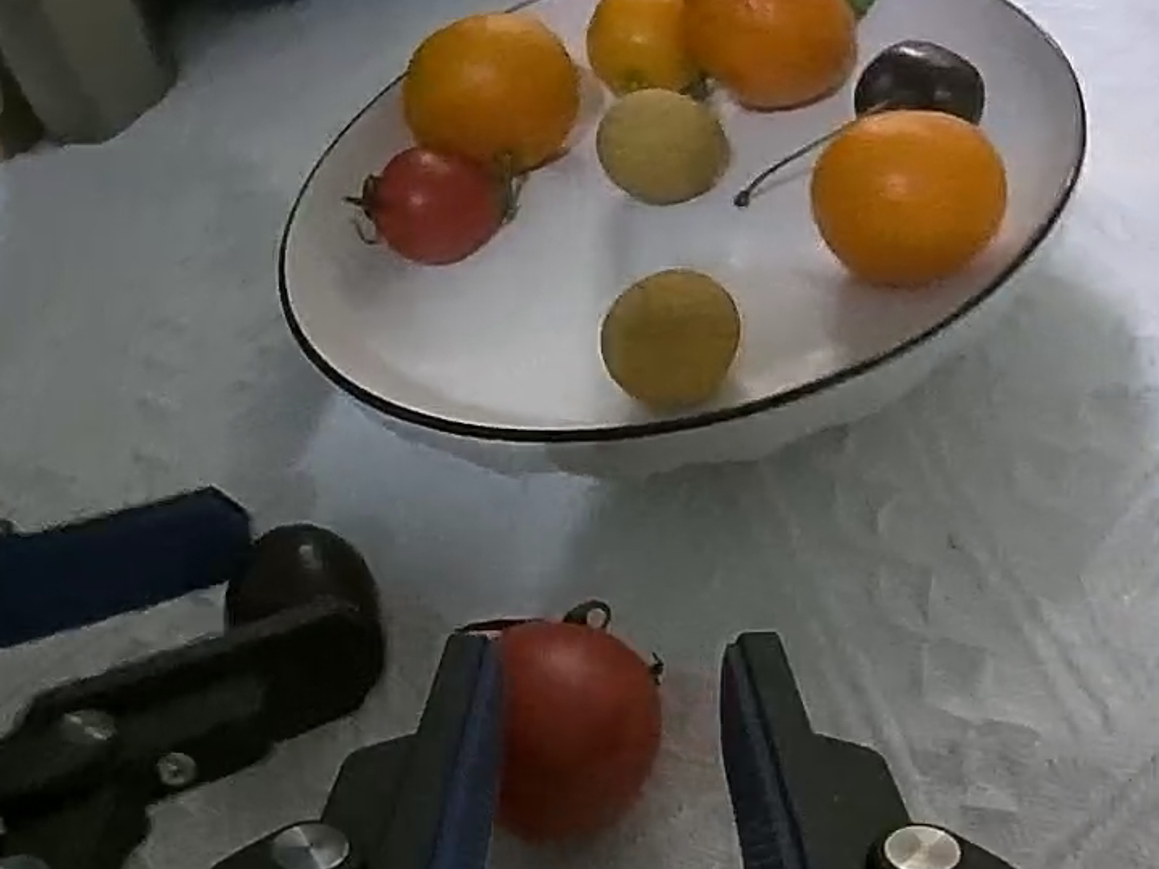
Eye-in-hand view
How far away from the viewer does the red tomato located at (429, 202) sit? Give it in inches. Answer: Somewhere near 8.7 in.
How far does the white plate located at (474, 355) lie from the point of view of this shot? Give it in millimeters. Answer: 209 mm or so.
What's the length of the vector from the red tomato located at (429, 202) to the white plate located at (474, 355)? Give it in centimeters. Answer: roughly 3.9 cm
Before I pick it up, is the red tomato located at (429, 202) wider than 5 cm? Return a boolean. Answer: false
